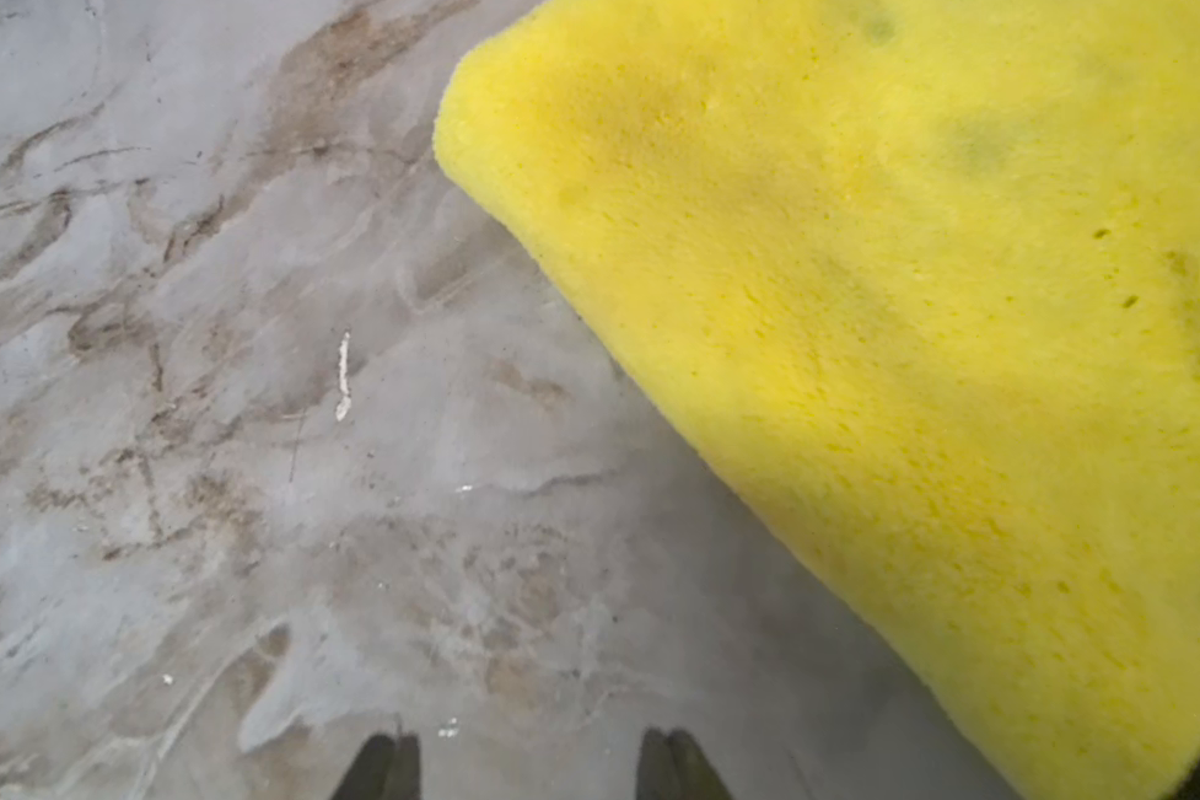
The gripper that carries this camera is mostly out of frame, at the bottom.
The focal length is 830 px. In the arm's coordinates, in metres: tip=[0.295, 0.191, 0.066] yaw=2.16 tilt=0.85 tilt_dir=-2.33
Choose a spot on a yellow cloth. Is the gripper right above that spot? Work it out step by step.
Yellow cloth: pixel (1036, 157)
Where the gripper would land: (609, 728)
Gap right in the picture ≈ 0.076 m
Gap up in the picture ≈ 0.084 m
Picture right, in the arm's axes = (cos(yaw), sin(yaw)) = (cos(2.16), sin(2.16)) = (-0.556, 0.831)
Picture up, in the arm's axes = (-sin(yaw), cos(yaw)) = (-0.831, -0.556)
Move = gap right * picture right + gap up * picture up = 0.076 * (-0.556, 0.831) + 0.084 * (-0.831, -0.556) = (-0.112, 0.016) m
New position = tip + move = (0.295, 0.191) + (-0.112, 0.016) = (0.183, 0.207) m
Distance to move = sqrt((-0.112)^2 + 0.016^2) = 0.113 m
Lined up (within 0.02 m)? 0.113 >= 0.02, so no
